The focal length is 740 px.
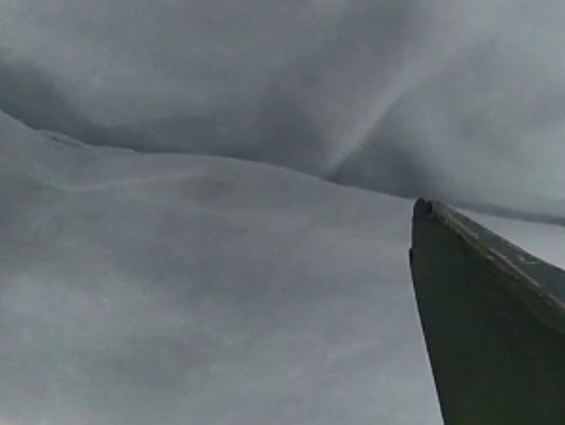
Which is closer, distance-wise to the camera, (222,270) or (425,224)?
(425,224)

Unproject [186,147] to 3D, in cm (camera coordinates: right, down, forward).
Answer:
(-2.2, -1.5, 17.2)

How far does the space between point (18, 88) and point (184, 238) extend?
0.054 meters

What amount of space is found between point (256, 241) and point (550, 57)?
0.085 metres

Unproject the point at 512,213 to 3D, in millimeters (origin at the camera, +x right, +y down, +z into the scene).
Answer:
(60, 0, 202)

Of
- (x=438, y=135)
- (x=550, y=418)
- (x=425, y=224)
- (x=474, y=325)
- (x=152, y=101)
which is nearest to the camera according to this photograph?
(x=550, y=418)

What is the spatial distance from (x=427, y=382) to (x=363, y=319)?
1.25 inches

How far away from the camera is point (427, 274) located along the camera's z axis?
0.142 metres

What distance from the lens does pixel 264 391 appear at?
0.210 metres

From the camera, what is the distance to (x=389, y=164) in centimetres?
18.7

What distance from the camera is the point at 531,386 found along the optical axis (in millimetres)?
96

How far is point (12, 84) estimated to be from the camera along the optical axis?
156 mm

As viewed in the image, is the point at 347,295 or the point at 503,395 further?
the point at 347,295

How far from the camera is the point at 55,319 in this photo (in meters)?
0.186

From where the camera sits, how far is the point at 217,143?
17.3cm

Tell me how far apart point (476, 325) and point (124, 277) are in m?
0.097

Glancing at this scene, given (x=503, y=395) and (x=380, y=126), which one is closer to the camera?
(x=503, y=395)

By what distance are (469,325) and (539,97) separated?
0.089 meters

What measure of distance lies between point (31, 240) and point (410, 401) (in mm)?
118

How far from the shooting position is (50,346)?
18.9 cm

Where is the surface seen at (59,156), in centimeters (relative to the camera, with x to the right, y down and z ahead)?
(-5.1, -1.3, 16.6)

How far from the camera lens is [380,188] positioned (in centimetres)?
19.0

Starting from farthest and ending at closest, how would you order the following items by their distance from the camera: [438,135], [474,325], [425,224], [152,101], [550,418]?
1. [438,135]
2. [152,101]
3. [425,224]
4. [474,325]
5. [550,418]
